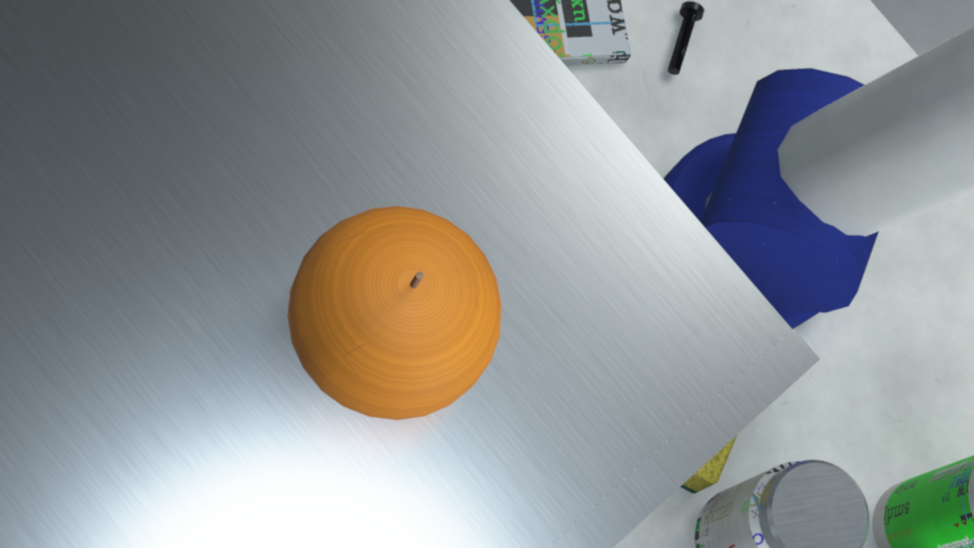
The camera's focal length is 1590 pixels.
1. What depth does the camera see the bolt near (685, 31) at?
996 millimeters
2. I want to know how far the spot at pixel (876, 250) is from the camera.
994 millimeters
3. Could you estimate how far the spot at pixel (84, 282) is from the camera?
542 millimeters
4. Who's farther from the camera here, the spot at pixel (229, 383) or the spot at pixel (681, 62)?
the spot at pixel (681, 62)
5. Estimate depth: the spot at pixel (22, 432).
522 millimeters
